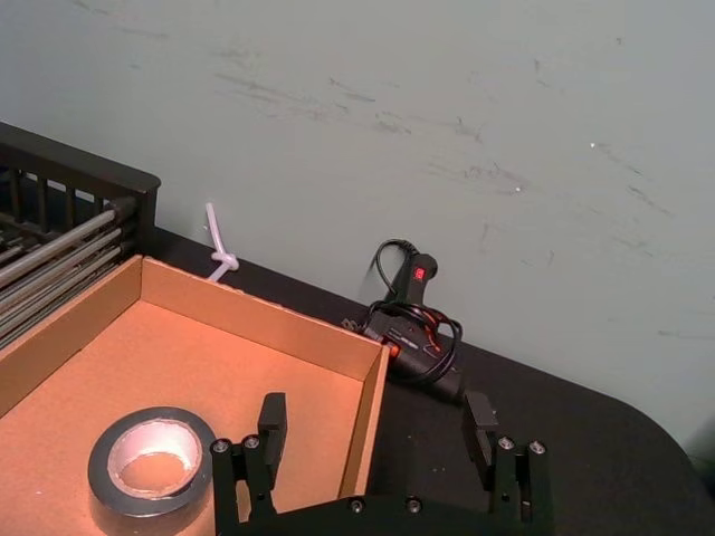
[INFO] farther of the spot at x=642, y=125 and the spot at x=57, y=133: The spot at x=57, y=133
[INFO] the silver tape located at x=151, y=470 observed depth: 0.236 m
[INFO] the spot at x=360, y=32 distance from viewpoint: 0.329 m
[INFO] the spot at x=360, y=32 ↔ the silver tape located at x=151, y=470 distance: 0.324 m
[INFO] farther from viewpoint the spot at x=118, y=450 vs the spot at x=76, y=134: The spot at x=76, y=134
[INFO] est. distance the spot at x=57, y=133 to the spot at x=642, y=125: 0.515 m
[INFO] the spot at x=599, y=247 depth (from camera): 0.371 m
[INFO] the spot at x=592, y=64 camera distance: 0.310 m
